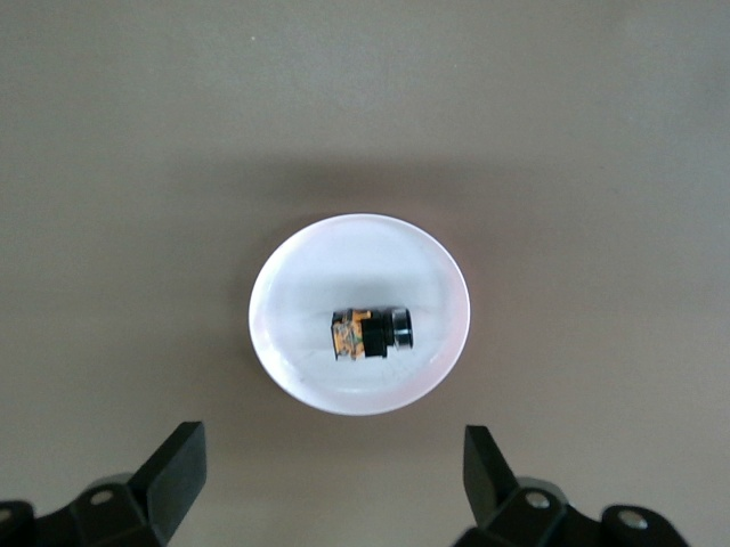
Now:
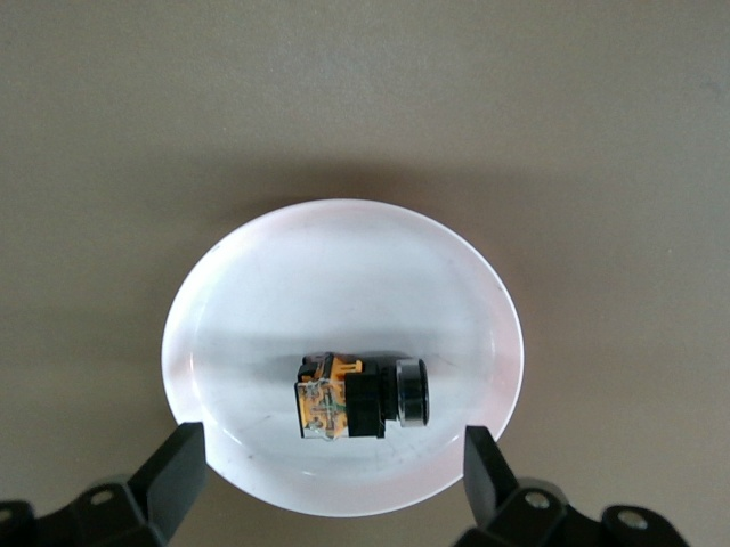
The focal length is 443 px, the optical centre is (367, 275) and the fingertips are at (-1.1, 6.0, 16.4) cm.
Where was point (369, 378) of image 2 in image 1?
[376, 321]
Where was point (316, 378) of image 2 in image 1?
[343, 322]
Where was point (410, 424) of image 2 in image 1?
[402, 348]
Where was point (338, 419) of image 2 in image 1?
[358, 347]
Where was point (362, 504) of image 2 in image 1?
[375, 405]
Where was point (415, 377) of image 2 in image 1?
[403, 319]
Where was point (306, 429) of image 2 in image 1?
[338, 354]
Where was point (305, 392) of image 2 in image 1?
[337, 331]
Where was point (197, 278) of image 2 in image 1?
[268, 268]
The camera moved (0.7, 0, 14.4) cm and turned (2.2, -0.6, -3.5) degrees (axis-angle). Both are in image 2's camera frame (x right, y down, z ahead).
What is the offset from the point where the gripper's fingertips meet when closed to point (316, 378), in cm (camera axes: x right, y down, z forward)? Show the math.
In image 1: (343, 322)
Lens distortion: small
Corrected for the turn = (343, 322) rotated by (-2.2, 0.6, 3.5) degrees = (344, 338)
Parallax in y = 338 - 378 = -40 px
Pixels from centre = 338 - 275 = 63 px
Depth = (focal length * move down - pixels from centre * move ahead) / parallax = (443 * 0 - 63 * 14.4) / (-40) = (0 - 907.2) / (-40) = -907.2 / (-40) = 22.7 cm
Right of the camera = (x - centre x) * depth / focal length = (316 - 367) * 22.7 / 443 = -2.6 cm
Down from the camera = (y - centre y) * depth / focal length = (378 - 275) * 22.7 / 443 = 5.3 cm
Offset = (right, down, depth) - fingertips = (-2.6, 5.3, 22.7) - (-1.1, 6.0, 16.4) = (-1.5, -0.7, 6.3) cm
Between the fingers? no
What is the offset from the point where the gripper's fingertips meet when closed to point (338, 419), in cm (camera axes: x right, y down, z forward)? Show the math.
In image 1: (358, 347)
Lens distortion: small
Corrected for the turn = (358, 347) rotated by (-2.2, 0.6, 3.5) degrees = (358, 364)
Parallax in y = 364 - 419 = -55 px
Pixels from centre = 364 - 275 = 89 px
Depth = (focal length * move down - pixels from centre * move ahead) / parallax = (443 * 0 - 89 * 14.4) / (-55) = (0 - 1281.6) / (-55) = -1281.6 / (-55) = 23.3 cm
Right of the camera = (x - centre x) * depth / focal length = (338 - 367) * 23.3 / 443 = -1.5 cm
Down from the camera = (y - centre y) * depth / focal length = (419 - 275) * 23.3 / 443 = 7.6 cm
Offset = (right, down, depth) - fingertips = (-1.5, 7.6, 23.3) - (-1.1, 6.0, 16.4) = (-0.4, 1.6, 6.9) cm
Between the fingers? no
